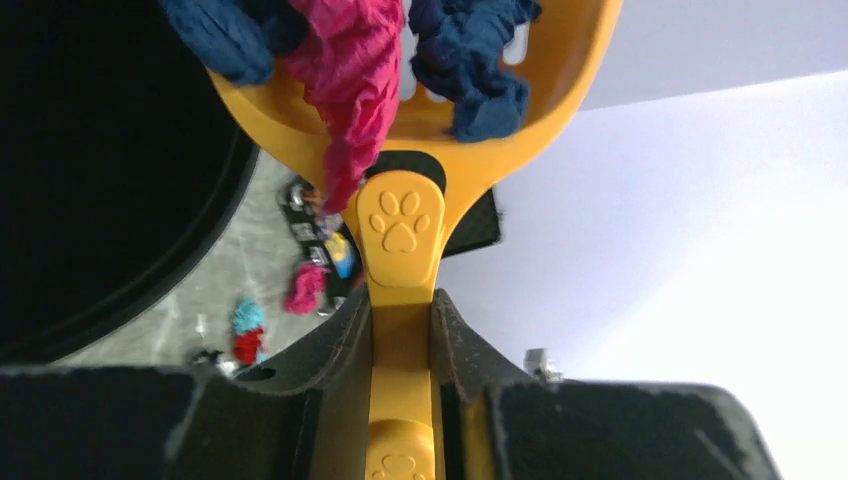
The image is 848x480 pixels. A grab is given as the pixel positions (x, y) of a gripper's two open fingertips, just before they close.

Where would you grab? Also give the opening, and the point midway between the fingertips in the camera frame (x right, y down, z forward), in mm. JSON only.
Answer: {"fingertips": [[226, 361], [257, 295]], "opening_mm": 88, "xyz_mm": [-216, 101, 517]}

